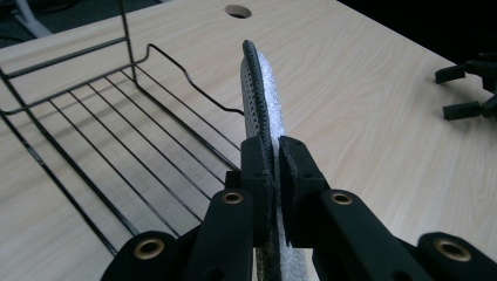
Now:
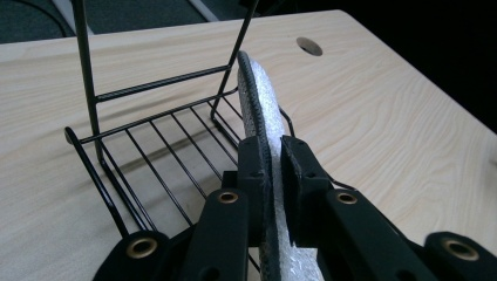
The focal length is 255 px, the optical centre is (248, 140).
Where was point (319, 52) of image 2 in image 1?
[248, 14]
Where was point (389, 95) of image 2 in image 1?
[320, 38]
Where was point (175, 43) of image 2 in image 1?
[104, 34]
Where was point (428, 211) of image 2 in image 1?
[347, 128]
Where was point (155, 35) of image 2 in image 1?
[85, 31]
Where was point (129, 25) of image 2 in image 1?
hidden
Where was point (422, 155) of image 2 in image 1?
[348, 84]
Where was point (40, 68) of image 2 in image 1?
out of view
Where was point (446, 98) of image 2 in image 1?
[385, 31]
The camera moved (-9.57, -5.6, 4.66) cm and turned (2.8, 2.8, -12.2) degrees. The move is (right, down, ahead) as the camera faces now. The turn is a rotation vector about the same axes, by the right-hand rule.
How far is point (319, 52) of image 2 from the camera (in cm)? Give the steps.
In image 1: (248, 14)
Lens distortion: small
Corrected for the turn = (248, 14) rotated by (-2.8, -2.8, 12.2) degrees = (260, 31)
Shift in x = 260 - 319 = -59 px
Pixels from centre = 260 - 248 = 12 px
Depth = (focal length * move right - pixels from centre * move ahead) / shift = (255 * (-9.57) - 12 * 4.66) / (-59) = (-2440.35 - 55.92) / (-59) = -2496.27 / (-59) = 42.3 cm
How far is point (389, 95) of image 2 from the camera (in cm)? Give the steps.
In image 1: (320, 38)
Lens distortion: small
Corrected for the turn = (320, 38) rotated by (-2.8, -2.8, 12.2) degrees = (324, 69)
Shift in x = 324 - 389 = -65 px
Pixels from centre = 324 - 248 = 76 px
Depth = (focal length * move right - pixels from centre * move ahead) / shift = (255 * (-9.57) - 76 * 4.66) / (-65) = (-2440.35 - 354.16) / (-65) = -2794.51 / (-65) = 43.0 cm
